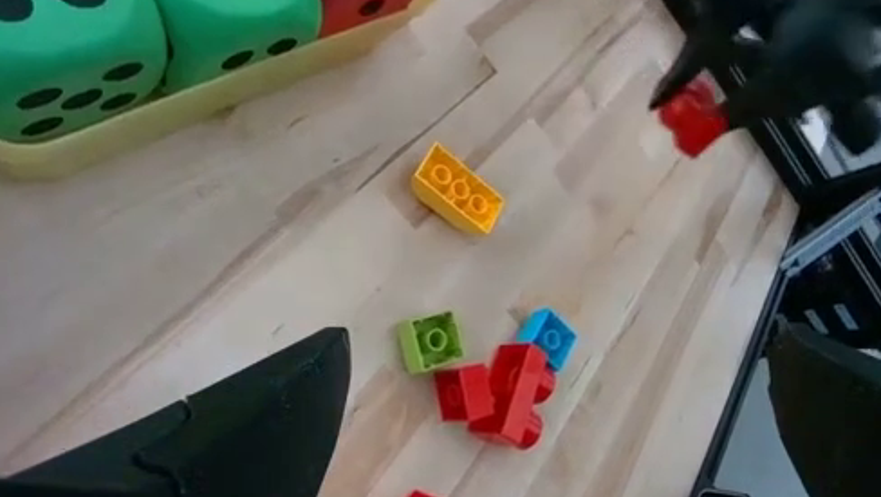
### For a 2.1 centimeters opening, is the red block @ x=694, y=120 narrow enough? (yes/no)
No

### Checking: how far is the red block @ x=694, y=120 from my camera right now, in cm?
38.8 centimeters

